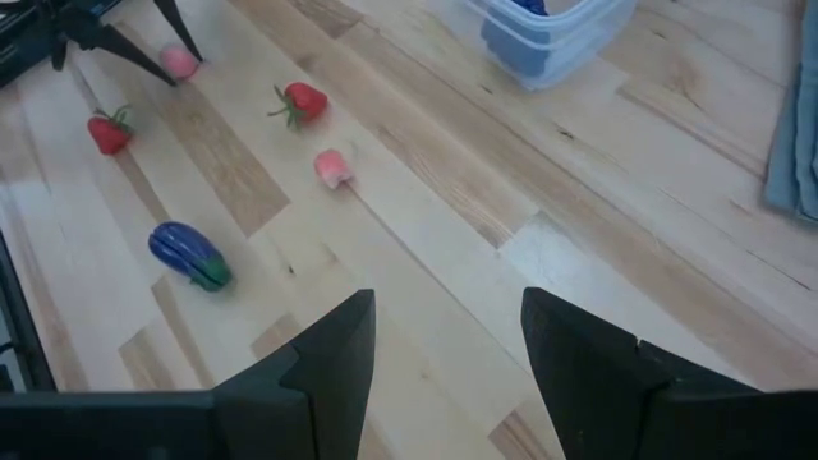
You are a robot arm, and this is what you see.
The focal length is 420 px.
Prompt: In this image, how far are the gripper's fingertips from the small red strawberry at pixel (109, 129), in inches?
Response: About 16.5 inches.

